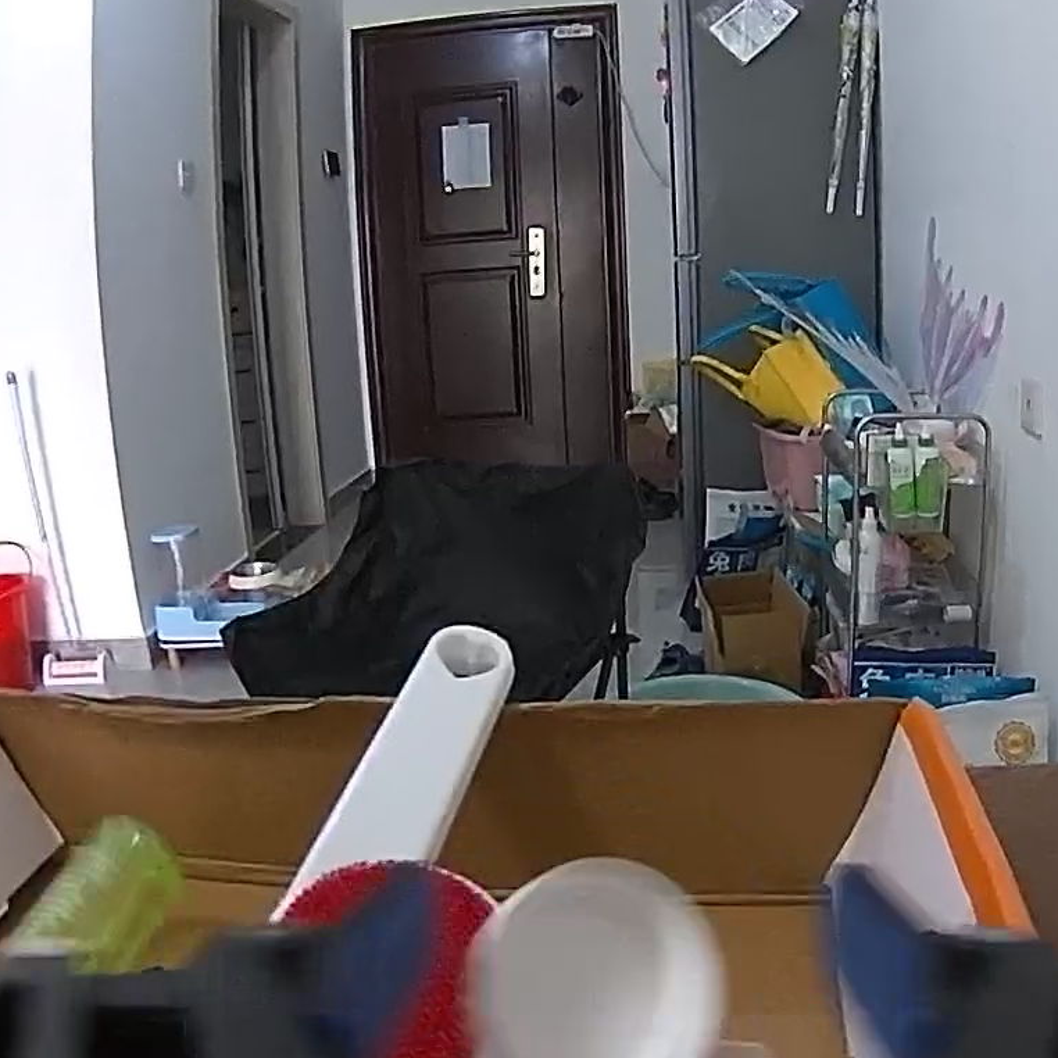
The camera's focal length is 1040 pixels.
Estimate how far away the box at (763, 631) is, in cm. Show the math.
Physical size ≈ 21.8 cm
Edge pixels: (701, 631), (807, 631)
Size in the image = 807 - 701 = 106 px
Depth = focal length × physical size / size in the image = 1040 × 21.8 / 106 = 213.9 cm
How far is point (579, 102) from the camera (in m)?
4.013
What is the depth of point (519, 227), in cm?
420.7
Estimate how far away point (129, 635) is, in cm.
251.5
